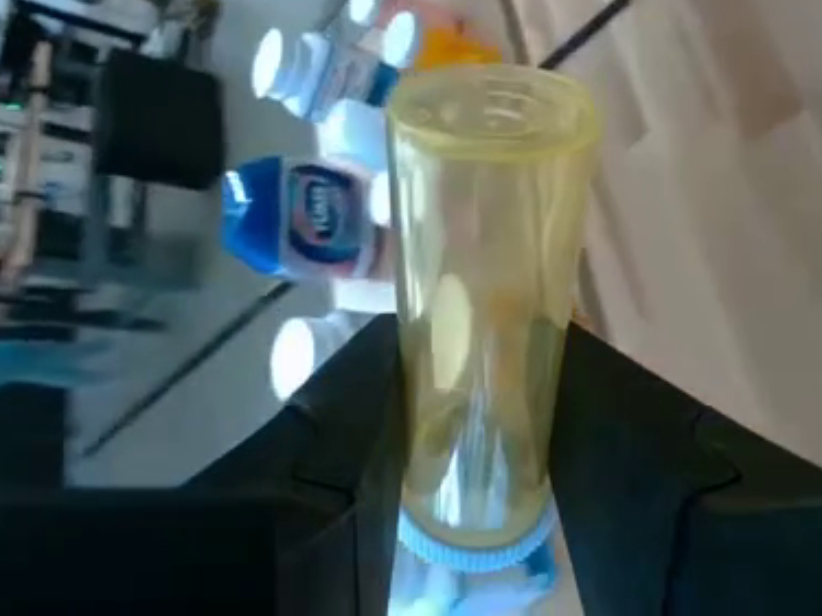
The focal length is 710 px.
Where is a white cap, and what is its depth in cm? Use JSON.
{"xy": [402, 44], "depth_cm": 34.1}
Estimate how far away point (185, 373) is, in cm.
344.0
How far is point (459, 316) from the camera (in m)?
0.08
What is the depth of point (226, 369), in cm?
306.1
